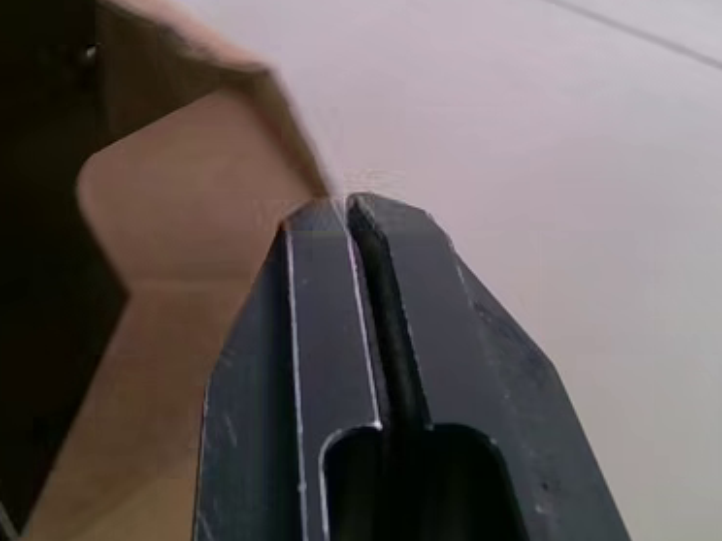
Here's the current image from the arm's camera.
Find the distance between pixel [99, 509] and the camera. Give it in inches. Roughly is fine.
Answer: ~4 inches
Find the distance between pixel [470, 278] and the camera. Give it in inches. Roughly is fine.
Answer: ~3 inches
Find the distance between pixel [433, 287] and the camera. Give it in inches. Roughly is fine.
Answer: ~3 inches
